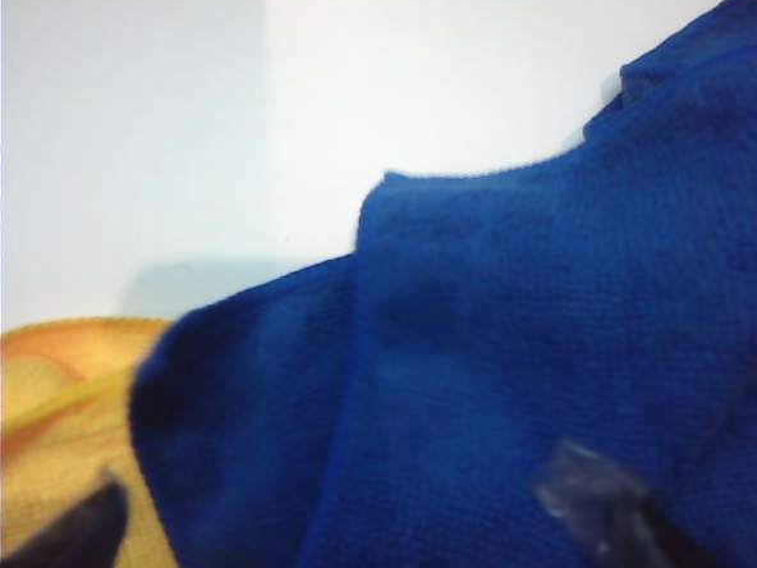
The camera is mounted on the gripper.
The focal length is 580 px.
how far sideways is the blue rag from the tool tip left: 0.6 cm
From this vantage point, how far off is the yellow cloth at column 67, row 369? 13.8 cm
Which way to the yellow cloth from the tool tip, left or right? left
How far ahead of your fingertips is the blue rag, counting only the way the gripper faces? 3.1 cm
